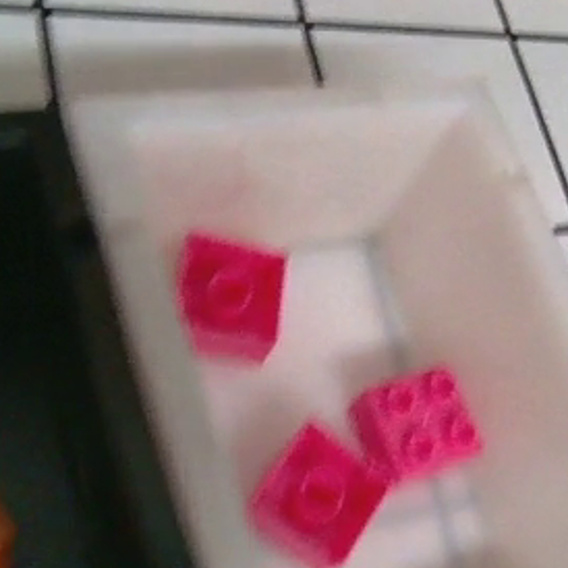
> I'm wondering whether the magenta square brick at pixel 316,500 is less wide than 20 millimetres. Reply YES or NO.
NO.
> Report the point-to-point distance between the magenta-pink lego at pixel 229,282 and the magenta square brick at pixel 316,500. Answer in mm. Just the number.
70
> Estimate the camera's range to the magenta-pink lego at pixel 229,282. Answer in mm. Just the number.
248
